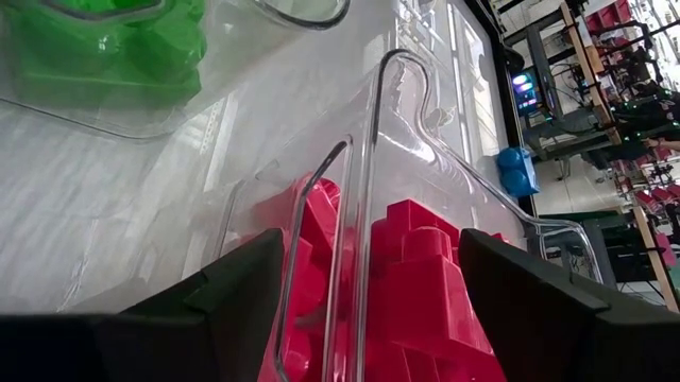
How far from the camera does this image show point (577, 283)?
70mm

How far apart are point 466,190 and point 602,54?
3906 millimetres

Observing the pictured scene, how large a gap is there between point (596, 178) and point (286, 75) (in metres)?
4.881

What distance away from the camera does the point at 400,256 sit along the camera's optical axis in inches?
7.35

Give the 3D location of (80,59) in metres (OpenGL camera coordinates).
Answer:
(-0.092, 0.047, -0.120)

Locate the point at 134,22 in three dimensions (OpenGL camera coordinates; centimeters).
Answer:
(-7.6, 6.3, -12.6)

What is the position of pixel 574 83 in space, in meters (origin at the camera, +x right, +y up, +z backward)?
(2.265, 1.055, -3.281)

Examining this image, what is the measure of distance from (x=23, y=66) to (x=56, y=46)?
14 mm

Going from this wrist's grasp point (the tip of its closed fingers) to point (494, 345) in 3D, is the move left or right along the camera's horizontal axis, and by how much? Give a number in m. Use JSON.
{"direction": "right", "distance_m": 0.029}

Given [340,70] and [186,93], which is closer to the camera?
[186,93]

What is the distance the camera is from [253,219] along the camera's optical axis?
0.187 metres

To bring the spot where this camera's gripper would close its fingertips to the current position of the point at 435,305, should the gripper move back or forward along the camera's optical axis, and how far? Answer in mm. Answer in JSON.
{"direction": "forward", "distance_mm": 49}

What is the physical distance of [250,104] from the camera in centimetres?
21.1

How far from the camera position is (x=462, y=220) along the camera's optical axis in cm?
37.3

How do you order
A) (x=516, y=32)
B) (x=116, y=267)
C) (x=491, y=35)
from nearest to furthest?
(x=116, y=267)
(x=491, y=35)
(x=516, y=32)

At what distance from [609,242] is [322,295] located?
11.232 feet

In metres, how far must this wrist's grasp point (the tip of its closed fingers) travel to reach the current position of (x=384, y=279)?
0.075

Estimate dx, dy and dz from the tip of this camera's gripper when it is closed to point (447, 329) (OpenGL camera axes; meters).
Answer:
(0.037, -0.043, -0.043)

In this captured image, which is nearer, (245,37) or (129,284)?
(129,284)

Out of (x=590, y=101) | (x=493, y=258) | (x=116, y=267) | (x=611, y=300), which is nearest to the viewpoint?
(x=611, y=300)

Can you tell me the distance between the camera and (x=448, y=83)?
459 mm

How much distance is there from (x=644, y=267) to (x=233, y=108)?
3.411 meters

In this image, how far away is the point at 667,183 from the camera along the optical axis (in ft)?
11.189

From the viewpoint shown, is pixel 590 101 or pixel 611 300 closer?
pixel 611 300

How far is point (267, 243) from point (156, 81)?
9.9 centimetres

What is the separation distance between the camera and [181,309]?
59 millimetres

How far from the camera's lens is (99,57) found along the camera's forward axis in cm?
12.3
